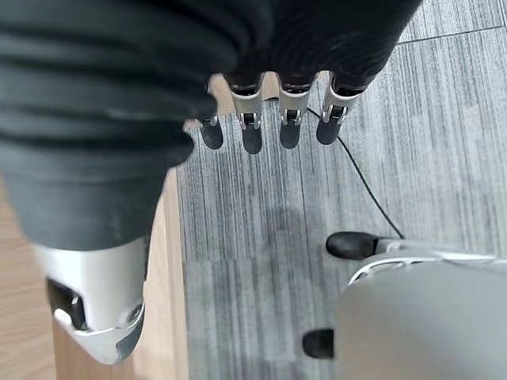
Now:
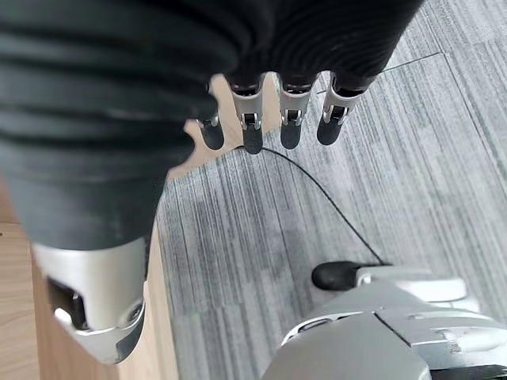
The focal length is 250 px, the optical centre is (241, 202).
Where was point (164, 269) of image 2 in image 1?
[180, 217]
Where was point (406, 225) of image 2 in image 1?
[430, 204]
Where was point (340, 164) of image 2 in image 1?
[375, 132]
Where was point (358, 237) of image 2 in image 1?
[380, 210]
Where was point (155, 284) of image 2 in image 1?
[171, 230]
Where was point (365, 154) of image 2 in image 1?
[403, 126]
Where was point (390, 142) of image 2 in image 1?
[432, 117]
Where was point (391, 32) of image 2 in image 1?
on the gripper
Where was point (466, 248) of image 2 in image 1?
[484, 235]
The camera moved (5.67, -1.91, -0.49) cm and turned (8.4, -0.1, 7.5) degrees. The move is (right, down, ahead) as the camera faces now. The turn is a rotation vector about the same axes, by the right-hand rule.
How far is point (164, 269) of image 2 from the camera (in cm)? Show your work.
In image 1: (180, 217)
Lens distortion: small
Corrected for the turn = (180, 217) rotated by (-8.4, 0.1, -7.5) degrees = (184, 262)
Parallax in x = 184 - 164 = 20 px
Pixels from centre = 184 - 241 = -57 px
Depth = (focal length · move right - pixels from centre · move ahead) / parallax = (250 · 5.67 - (-57) · (-0.49)) / 20 = (1417.5 - 27.93) / 20 = 1389.57 / 20 = 69.5 cm
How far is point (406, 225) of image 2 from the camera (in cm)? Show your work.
In image 1: (430, 204)
Lens distortion: small
Corrected for the turn = (430, 204) rotated by (-8.4, 0.1, -7.5) degrees = (433, 216)
Parallax in x = 433 - 406 = 27 px
Pixels from centre = 433 - 241 = 192 px
Depth = (focal length · move right - pixels from centre · move ahead) / parallax = (250 · 5.67 - 192 · (-0.49)) / 27 = (1417.5 - (-94.08)) / 27 = 1511.58 / 27 = 56.0 cm
